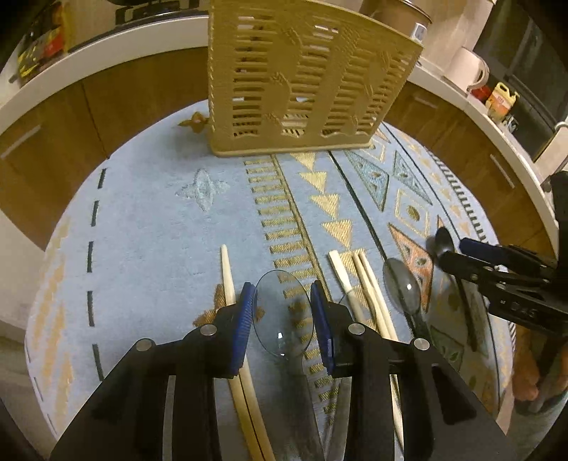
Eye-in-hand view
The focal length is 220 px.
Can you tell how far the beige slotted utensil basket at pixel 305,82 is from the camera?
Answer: About 14 cm.
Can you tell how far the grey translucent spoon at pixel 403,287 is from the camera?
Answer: About 15 cm.
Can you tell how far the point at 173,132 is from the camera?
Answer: About 19 cm.
